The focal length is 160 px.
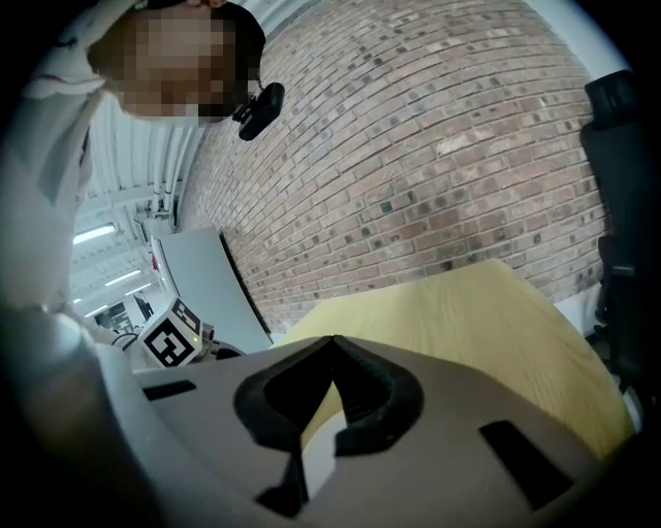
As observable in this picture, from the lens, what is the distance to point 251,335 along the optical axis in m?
1.194

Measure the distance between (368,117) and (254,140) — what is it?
2.349 feet

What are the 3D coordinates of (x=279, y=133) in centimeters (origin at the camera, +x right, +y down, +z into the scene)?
(-28.8, -67.0, 67.8)

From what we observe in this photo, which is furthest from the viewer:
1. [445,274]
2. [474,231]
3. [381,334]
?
[474,231]

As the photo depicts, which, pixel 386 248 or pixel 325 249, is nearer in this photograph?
pixel 386 248

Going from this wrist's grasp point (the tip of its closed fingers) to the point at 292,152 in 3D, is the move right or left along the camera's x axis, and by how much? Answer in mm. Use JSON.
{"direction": "left", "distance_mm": 195}

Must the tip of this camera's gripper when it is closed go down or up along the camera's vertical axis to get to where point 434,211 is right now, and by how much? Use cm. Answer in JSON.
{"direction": "up", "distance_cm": 21.9}

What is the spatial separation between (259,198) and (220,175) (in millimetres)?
603

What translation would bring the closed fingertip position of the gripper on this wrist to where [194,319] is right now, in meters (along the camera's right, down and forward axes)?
(-0.193, 0.036, 0.065)

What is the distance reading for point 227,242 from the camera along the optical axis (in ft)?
4.161

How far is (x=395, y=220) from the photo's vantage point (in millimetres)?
569

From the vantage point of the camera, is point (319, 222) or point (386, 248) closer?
point (386, 248)

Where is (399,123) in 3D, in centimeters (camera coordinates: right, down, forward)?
(24.4, -49.6, 43.7)

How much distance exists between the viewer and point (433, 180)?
45.7 centimetres

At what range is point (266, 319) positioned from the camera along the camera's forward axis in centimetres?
131.8

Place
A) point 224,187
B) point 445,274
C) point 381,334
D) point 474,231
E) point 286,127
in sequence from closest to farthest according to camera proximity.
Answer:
point 381,334, point 445,274, point 474,231, point 286,127, point 224,187

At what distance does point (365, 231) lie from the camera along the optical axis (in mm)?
644

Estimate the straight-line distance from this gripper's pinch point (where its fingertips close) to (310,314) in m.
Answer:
0.462

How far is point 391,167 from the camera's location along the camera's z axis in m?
0.510

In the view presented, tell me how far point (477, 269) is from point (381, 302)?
0.857ft

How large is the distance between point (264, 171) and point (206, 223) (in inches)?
47.61

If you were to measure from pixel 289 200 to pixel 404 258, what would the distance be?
2.081 ft

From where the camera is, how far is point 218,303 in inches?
41.44

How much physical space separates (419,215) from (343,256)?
37.6cm

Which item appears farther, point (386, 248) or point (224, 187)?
point (224, 187)

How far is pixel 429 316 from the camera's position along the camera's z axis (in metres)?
0.255

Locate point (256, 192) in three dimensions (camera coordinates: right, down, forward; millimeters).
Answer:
(-486, -419, 888)
